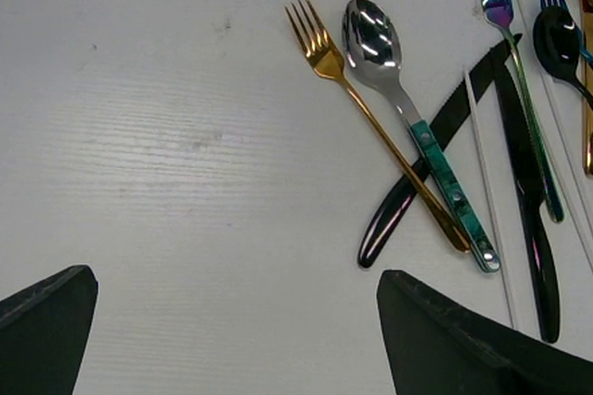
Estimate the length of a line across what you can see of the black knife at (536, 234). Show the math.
Physical size ≈ 19.5 cm
Edge pixels: (507, 70), (556, 340)
Apparent size = √((556 - 507)² + (340 - 70)²) = 274 px
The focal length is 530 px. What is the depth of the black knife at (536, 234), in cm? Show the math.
Distance from the camera = focal length · physical size / apparent size = 530 · 19.5 / 274 = 37.7 cm
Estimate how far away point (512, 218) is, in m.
0.371
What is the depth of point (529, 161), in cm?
37.4
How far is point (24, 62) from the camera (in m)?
0.362
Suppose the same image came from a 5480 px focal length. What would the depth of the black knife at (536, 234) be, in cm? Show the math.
Distance from the camera = focal length · physical size / apparent size = 5480 · 19.5 / 274 = 390.0 cm
